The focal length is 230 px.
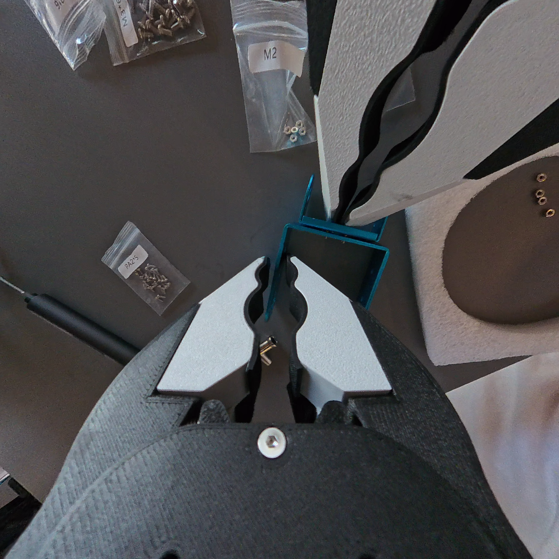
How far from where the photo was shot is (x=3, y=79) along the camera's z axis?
152mm

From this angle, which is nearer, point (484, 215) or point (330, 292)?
point (330, 292)

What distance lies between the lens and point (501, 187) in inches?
4.91

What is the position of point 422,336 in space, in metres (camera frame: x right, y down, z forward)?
(0.094, 0.037, 0.154)

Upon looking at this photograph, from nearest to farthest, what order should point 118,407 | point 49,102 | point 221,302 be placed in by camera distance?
1. point 118,407
2. point 221,302
3. point 49,102

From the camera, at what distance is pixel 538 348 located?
131 mm

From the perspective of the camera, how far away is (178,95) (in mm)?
138

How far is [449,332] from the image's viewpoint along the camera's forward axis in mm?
138

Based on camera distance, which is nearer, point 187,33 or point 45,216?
point 187,33

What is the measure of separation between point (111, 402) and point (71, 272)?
6.98 inches

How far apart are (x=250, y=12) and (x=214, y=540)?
17.6 centimetres

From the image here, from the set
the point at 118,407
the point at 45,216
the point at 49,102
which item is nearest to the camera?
the point at 118,407

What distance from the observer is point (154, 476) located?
4.5 cm

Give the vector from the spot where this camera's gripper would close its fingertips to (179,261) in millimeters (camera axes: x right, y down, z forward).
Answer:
(-71, 2, 15)

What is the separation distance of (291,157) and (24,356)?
0.298m

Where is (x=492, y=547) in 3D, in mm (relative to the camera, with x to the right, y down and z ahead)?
(35, 44, 38)

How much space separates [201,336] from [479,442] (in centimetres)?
25.9

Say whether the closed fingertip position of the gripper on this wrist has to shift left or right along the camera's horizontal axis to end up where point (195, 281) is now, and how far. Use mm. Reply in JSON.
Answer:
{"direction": "left", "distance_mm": 61}

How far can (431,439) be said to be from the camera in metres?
0.054

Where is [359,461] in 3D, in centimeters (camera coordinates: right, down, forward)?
(1.6, 3.7, 4.7)

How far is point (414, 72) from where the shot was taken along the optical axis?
0.118 m

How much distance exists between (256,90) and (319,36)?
0.065 metres

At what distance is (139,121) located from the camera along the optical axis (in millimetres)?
146

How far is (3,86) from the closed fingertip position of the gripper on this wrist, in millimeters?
212

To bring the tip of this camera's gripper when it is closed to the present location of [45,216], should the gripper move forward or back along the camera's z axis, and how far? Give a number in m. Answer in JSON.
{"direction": "forward", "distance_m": 0.023}

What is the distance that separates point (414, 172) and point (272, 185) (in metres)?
0.083

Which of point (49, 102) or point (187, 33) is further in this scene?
point (49, 102)
